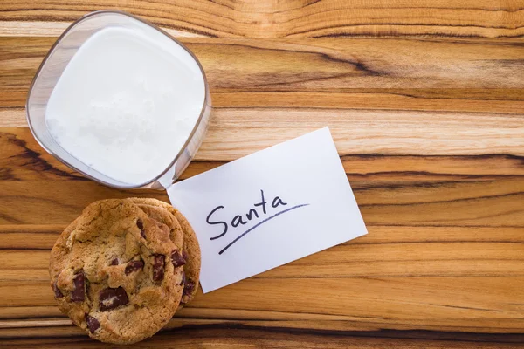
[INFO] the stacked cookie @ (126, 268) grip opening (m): 0.07
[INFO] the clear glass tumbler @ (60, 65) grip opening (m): 0.09
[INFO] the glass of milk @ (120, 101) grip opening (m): 0.08
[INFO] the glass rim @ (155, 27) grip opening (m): 0.08
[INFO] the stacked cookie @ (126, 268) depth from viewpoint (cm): 37
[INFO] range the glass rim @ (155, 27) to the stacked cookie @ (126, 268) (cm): 12
